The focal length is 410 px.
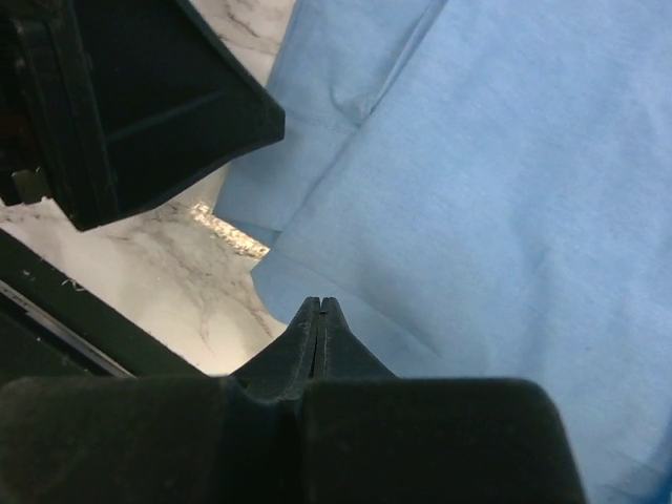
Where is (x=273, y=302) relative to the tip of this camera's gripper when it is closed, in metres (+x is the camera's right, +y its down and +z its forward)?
(-0.027, 0.005, 0.061)

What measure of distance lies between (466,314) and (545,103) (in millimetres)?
103

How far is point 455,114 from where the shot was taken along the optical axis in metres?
0.175

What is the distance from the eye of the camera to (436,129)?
0.568ft

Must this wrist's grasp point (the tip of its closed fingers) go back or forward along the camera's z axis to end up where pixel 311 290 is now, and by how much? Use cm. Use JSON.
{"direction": "forward", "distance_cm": 5.9}

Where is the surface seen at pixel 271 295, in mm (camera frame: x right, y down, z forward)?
(-34, 21, 210)

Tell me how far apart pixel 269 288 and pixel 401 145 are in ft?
0.312

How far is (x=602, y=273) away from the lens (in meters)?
0.193

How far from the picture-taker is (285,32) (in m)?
0.191

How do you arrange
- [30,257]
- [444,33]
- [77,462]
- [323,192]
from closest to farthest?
[77,462] < [444,33] < [323,192] < [30,257]

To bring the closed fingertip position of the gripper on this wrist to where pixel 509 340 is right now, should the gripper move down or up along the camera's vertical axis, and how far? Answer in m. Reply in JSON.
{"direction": "down", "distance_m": 0.023}

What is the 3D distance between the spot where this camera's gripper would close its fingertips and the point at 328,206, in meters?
0.062

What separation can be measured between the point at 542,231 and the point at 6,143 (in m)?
0.200

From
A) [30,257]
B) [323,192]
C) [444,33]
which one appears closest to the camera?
[444,33]

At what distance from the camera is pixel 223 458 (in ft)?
0.117

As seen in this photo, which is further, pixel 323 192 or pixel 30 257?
pixel 30 257

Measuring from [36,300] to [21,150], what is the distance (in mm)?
153

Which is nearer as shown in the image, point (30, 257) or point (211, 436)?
point (211, 436)

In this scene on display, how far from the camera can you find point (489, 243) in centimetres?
19.3

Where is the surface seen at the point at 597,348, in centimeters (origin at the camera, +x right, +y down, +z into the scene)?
(12.6, 4.6, 19.9)

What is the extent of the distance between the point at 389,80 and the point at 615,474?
0.225 metres

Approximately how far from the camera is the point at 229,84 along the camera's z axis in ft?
0.431

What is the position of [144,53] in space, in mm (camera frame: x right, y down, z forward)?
(-50, -52, 106)

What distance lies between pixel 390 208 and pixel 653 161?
0.395 ft

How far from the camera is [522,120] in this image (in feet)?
0.605

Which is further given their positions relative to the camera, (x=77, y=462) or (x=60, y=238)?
(x=60, y=238)

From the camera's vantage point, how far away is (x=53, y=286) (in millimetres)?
217
